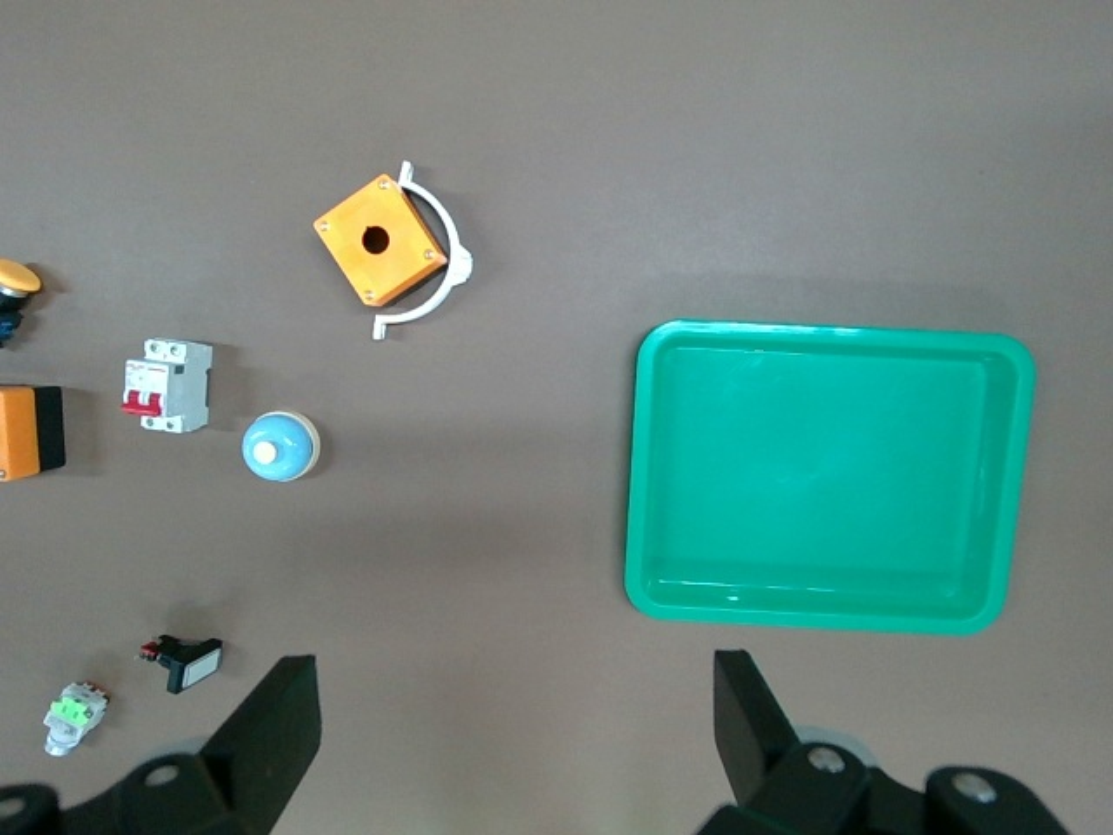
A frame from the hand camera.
Looking at the picture, what's the actual width of the green tray at (x=825, y=474)?
Options: 32.7 centimetres | 22.8 centimetres | 46.9 centimetres

32.7 centimetres

